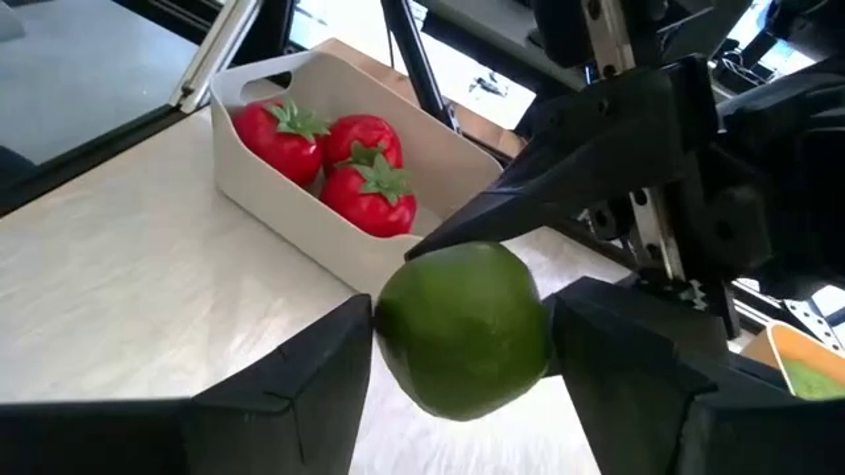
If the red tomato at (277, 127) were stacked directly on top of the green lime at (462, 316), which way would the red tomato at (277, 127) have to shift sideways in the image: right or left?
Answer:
right
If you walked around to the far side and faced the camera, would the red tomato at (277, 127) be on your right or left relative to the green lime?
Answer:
right
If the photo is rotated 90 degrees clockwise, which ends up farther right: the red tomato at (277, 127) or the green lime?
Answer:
the red tomato
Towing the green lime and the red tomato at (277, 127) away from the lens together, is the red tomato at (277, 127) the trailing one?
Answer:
no
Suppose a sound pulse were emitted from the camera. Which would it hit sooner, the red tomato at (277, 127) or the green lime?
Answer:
the green lime
